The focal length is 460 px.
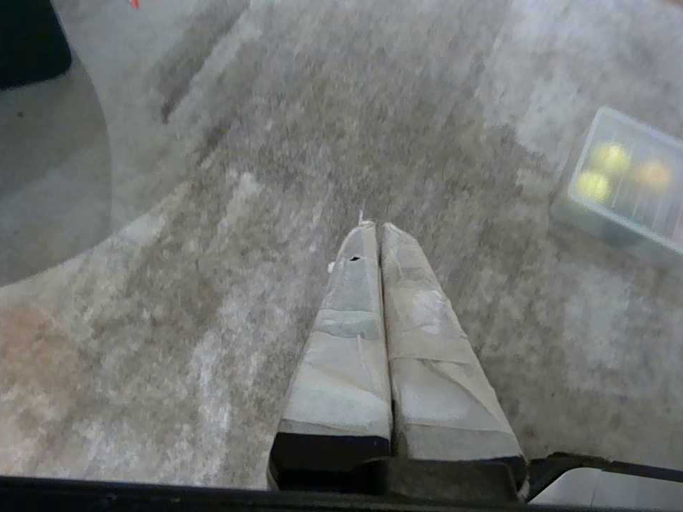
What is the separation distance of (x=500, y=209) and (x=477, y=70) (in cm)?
27.1

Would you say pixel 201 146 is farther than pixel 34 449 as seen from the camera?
Yes

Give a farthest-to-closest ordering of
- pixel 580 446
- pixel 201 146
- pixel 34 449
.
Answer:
pixel 201 146 > pixel 580 446 > pixel 34 449

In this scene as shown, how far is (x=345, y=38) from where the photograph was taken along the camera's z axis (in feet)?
2.727

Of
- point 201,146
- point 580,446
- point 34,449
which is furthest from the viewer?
point 201,146

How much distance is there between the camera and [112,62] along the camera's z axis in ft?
2.543

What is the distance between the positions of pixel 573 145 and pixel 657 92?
0.217 meters

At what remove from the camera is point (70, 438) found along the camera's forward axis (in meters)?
0.588

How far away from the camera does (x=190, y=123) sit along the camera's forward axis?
0.749 metres

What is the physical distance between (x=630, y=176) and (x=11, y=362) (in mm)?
945

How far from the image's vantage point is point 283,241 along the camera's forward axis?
0.699 m

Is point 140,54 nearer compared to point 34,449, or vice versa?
point 34,449

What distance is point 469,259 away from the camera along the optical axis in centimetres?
71.7

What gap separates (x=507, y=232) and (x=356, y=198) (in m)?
0.246

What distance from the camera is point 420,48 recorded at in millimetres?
839

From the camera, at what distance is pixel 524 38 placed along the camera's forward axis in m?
0.870

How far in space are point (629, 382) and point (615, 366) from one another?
0.029 m

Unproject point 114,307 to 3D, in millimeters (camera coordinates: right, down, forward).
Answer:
(-322, 74, 646)

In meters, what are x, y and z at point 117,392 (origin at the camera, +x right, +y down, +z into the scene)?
(-0.302, 0.185, 0.610)

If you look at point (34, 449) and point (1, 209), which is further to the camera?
point (1, 209)

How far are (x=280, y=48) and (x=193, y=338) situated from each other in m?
0.520

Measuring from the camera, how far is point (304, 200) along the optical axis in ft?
2.371

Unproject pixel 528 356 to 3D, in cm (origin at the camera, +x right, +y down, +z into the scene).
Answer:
(27.3, 14.8, 67.8)
